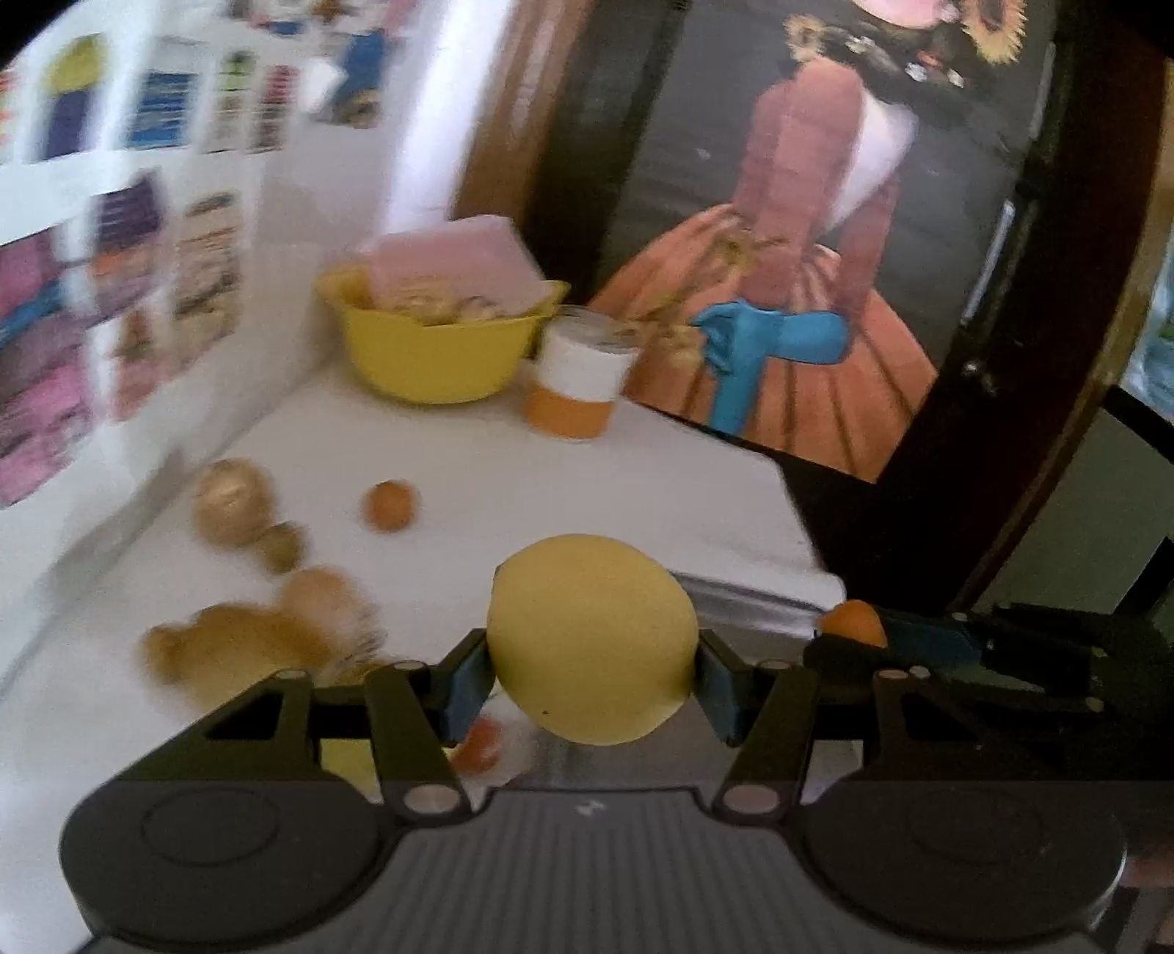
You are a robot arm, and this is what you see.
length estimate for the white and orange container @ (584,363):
4.5 inches
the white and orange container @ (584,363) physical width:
3.1 inches
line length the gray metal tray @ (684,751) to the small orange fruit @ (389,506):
8.6 inches
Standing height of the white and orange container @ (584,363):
4.0 inches
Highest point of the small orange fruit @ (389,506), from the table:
0.9 inches
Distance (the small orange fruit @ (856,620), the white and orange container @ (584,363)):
12.8 inches
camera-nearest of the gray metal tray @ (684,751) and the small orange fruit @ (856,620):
The small orange fruit
